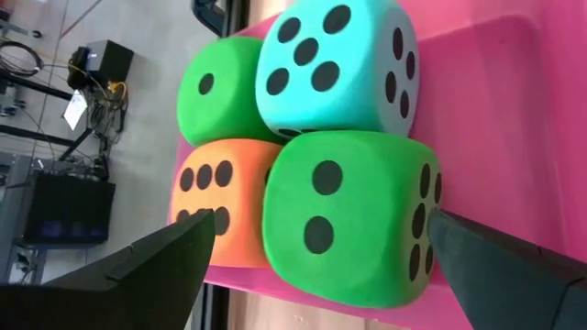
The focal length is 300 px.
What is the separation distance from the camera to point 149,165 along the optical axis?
85.46 inches

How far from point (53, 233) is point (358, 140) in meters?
2.507

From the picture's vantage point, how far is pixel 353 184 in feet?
0.437

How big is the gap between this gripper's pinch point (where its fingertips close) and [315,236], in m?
0.033

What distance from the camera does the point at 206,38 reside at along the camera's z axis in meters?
2.031

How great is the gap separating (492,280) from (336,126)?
99mm

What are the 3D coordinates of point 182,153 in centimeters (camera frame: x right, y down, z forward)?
(-9.0, -1.2, 23.6)

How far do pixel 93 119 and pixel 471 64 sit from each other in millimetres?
3279

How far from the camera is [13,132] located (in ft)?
8.806

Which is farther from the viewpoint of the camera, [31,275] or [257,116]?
[31,275]

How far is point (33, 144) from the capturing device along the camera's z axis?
283.8cm

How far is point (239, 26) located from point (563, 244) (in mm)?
332

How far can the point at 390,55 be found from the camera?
15.7cm

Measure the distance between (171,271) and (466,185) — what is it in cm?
17.0

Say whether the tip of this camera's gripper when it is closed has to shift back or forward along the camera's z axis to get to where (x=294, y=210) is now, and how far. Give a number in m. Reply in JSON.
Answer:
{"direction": "forward", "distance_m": 0.040}

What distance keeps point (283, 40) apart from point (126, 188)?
251.5cm

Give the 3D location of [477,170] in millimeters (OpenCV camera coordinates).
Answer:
(108, 2, 176)

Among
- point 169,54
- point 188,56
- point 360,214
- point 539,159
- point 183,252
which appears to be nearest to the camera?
point 183,252

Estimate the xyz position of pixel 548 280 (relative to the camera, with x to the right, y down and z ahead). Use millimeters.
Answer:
(53, 24, 62)

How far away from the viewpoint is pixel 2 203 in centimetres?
200.9

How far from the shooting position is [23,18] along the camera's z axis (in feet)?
15.447

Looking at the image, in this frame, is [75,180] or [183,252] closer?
[183,252]

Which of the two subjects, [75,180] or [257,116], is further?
[75,180]

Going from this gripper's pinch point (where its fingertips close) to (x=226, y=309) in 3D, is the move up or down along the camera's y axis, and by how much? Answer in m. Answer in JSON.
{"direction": "down", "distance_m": 0.109}

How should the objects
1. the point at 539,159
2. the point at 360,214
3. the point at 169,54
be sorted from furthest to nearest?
1. the point at 169,54
2. the point at 539,159
3. the point at 360,214

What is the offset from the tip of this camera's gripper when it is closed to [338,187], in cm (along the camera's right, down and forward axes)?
(1.0, -1.0, 2.7)

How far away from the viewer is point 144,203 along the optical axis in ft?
6.906
